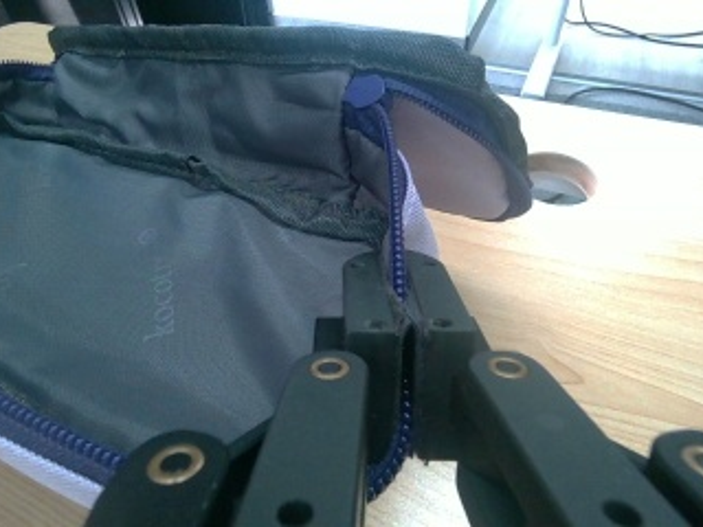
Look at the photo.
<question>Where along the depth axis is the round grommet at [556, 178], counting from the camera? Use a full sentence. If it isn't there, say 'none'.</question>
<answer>From the viewpoint of this photo, the round grommet at [556, 178] is 30.1 centimeters away.</answer>
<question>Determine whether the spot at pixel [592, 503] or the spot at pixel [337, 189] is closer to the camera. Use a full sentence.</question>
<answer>Of the spot at pixel [337, 189] and the spot at pixel [592, 503], the one nearer the lens is the spot at pixel [592, 503].</answer>
